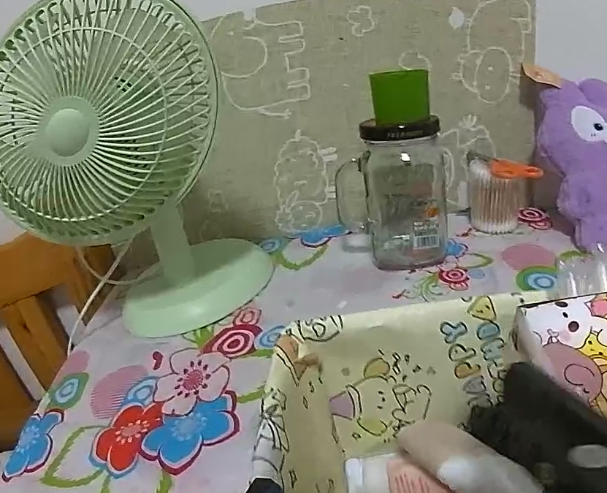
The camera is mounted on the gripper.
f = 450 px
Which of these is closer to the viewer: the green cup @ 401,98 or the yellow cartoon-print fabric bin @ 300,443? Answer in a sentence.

From the camera's viewpoint, the closer of the green cup @ 401,98 and the yellow cartoon-print fabric bin @ 300,443 is the yellow cartoon-print fabric bin.

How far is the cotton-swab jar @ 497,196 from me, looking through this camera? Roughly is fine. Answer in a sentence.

From the viewpoint of this photo, the cotton-swab jar @ 497,196 is 45 cm away.

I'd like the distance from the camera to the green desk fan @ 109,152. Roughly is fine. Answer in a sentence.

The distance between the lens and the green desk fan @ 109,152 is 31 cm.

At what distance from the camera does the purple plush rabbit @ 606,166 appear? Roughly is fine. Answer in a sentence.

The camera is separated from the purple plush rabbit @ 606,166 by 38 cm.

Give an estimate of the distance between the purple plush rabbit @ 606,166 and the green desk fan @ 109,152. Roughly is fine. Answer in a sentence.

The segment joining the purple plush rabbit @ 606,166 and the green desk fan @ 109,152 has a length of 45 cm.

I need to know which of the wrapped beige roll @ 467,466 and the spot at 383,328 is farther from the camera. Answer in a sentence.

Looking at the wrapped beige roll @ 467,466 and the spot at 383,328, the one further back is the spot at 383,328.

